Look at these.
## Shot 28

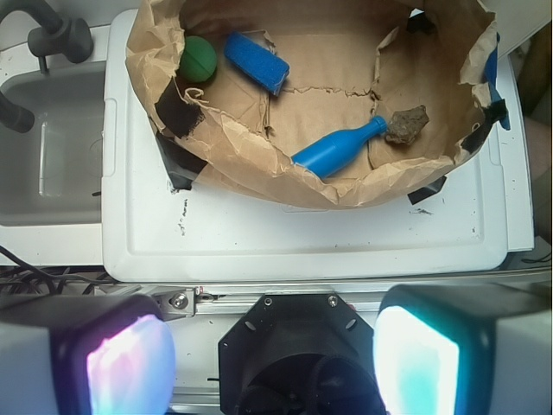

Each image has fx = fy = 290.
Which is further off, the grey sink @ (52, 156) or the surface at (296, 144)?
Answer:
The grey sink @ (52, 156)
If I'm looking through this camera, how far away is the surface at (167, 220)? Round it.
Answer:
28cm
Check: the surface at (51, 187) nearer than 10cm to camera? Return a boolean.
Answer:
False
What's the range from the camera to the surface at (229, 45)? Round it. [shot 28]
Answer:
27cm
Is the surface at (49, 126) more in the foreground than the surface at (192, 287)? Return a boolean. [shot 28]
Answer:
False
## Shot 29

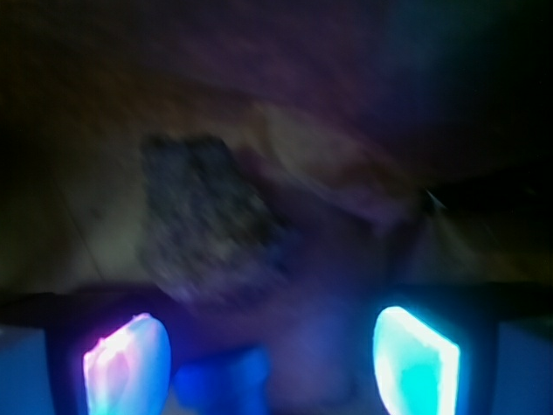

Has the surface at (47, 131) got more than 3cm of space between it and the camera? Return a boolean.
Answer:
True
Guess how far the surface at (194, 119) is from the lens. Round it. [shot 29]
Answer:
9cm
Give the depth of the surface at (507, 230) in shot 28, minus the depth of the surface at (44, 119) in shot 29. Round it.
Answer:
19cm
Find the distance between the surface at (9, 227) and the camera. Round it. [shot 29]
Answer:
7cm
